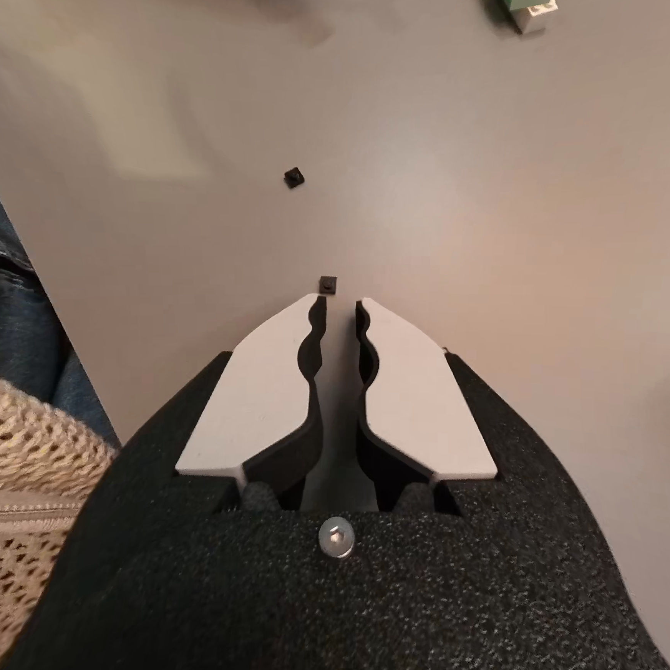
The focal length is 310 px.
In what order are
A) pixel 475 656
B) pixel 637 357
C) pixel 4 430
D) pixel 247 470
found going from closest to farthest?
pixel 475 656 < pixel 247 470 < pixel 4 430 < pixel 637 357

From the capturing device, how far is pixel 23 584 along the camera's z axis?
0.144 m

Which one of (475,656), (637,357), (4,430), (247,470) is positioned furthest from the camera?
(637,357)

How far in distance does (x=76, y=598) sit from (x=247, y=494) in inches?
1.03

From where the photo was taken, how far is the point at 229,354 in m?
0.094

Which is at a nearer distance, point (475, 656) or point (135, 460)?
point (475, 656)

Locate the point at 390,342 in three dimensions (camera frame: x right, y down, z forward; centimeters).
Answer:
(1.8, 0.2, 9.8)

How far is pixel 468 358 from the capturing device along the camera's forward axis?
14.8cm

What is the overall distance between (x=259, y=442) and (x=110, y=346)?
0.411 ft

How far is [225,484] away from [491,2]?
284mm

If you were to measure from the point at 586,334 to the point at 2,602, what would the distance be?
0.953 ft

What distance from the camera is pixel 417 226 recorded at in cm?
15.9

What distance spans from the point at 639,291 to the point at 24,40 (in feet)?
1.212

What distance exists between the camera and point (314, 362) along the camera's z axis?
104 mm

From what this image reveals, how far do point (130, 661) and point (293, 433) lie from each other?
1.53 inches

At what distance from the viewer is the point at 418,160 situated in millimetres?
164

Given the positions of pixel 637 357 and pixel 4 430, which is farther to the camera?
pixel 637 357

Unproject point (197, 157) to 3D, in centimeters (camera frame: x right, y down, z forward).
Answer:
(-7.5, -9.7, 16.7)

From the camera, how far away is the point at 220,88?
0.173 metres

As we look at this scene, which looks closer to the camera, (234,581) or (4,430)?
(234,581)

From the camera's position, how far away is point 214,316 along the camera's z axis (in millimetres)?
154

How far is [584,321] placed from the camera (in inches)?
5.89

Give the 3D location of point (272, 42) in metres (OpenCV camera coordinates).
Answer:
(-0.037, -0.173, 0.177)
